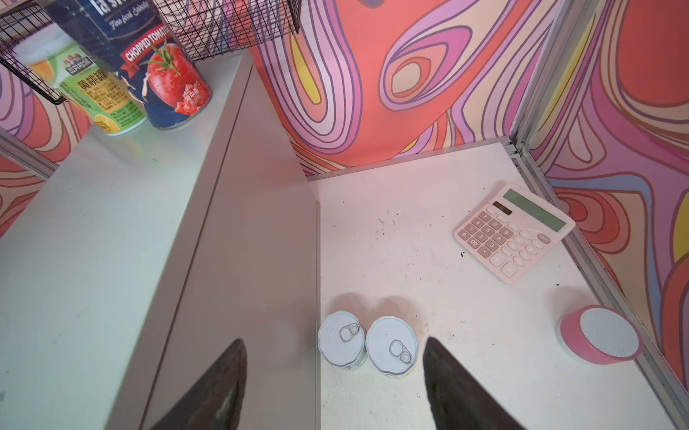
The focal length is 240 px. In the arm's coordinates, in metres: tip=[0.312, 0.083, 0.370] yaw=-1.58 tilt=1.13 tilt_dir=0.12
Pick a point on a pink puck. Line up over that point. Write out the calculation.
Pink puck: at (600, 334)
Going straight down, the gripper lands at: (388, 392)
Offset right in the picture ≈ 0.276 m
Offset up in the picture ≈ 0.052 m
Picture right, in the arm's axes = (cos(yaw), sin(yaw)) = (cos(-1.58), sin(-1.58)) = (-0.009, -1.000)
Picture up, in the arm's axes = (-sin(yaw), cos(yaw)) = (1.000, -0.009)
Move = offset right × picture right + offset up × picture up = 0.276 × (-0.009, -1.000) + 0.052 × (1.000, -0.009) = (0.050, -0.276) m
Target = tip + move = (0.312, 0.083) + (0.050, -0.276) = (0.362, -0.193) m
Distance to move = √(0.050² + (-0.276)²) = 0.280 m
Lined up before moving (within 0.02 m)? 0.280 ≥ 0.02, so no
